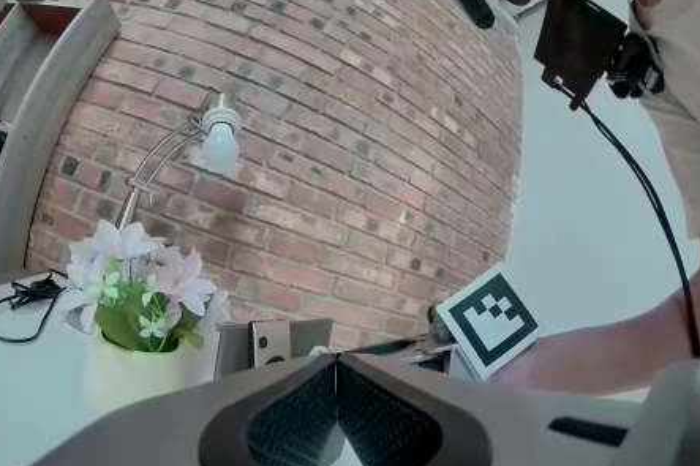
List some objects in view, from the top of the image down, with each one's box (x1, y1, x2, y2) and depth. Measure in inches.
- white desk lamp: [115, 93, 242, 229], 11.2 in
- potted pink flower: [60, 221, 228, 412], 7.2 in

